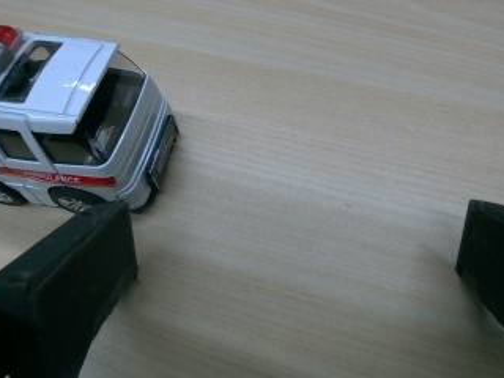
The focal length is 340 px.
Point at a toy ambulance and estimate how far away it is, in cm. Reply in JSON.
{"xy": [57, 125], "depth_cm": 7.5}
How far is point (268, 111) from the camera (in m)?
0.125
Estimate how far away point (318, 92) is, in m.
0.130
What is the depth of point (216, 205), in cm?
10.7
